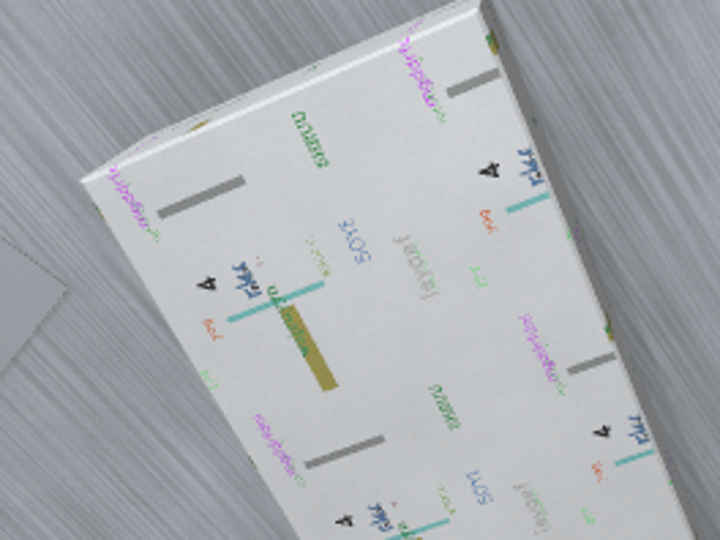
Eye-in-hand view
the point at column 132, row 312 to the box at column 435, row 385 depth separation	4.5 cm
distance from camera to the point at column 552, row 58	20.0 cm
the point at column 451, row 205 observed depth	17.7 cm
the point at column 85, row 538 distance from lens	26.1 cm
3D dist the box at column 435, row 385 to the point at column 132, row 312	8.0 cm
